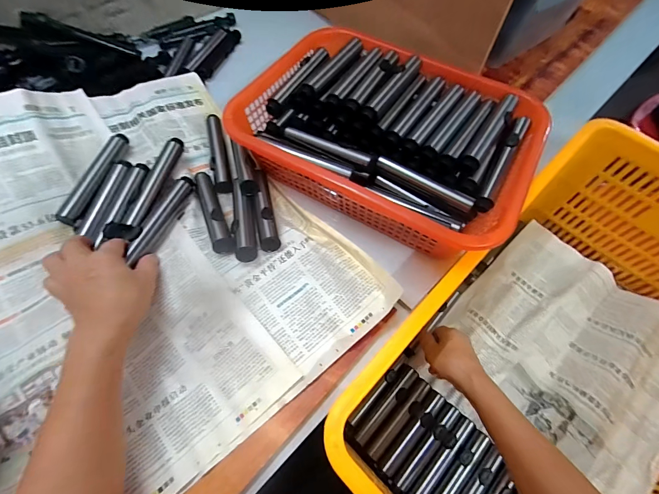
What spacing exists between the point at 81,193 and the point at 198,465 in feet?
1.21

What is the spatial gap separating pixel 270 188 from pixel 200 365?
0.850ft

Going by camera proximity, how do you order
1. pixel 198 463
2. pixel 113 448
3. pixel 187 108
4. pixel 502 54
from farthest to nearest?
pixel 502 54, pixel 187 108, pixel 198 463, pixel 113 448

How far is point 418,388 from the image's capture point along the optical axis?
51.9 cm

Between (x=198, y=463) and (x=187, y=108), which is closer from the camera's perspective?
(x=198, y=463)

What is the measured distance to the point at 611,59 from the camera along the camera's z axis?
1.13 meters

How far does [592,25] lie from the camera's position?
0.75 meters

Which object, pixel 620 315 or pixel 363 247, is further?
pixel 620 315

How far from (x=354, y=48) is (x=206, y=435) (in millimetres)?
571

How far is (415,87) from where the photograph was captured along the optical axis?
0.50 metres

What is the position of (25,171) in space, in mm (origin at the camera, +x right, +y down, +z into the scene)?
(-392, -97, 418)

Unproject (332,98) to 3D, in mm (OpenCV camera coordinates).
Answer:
(4, -211, 460)

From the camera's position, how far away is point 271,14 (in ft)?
2.41

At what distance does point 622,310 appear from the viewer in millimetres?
587

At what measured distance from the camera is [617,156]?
51.2cm

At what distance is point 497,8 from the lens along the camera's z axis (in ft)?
1.38

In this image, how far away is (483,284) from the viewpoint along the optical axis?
2.031 ft

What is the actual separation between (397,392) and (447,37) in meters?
0.56

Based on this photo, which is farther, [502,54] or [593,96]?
[593,96]

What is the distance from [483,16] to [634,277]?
0.56 metres

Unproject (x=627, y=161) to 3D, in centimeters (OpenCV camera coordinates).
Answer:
(46.6, -13.4, 50.5)

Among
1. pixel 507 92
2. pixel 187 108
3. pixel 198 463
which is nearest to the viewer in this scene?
pixel 198 463

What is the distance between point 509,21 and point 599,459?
2.409 feet
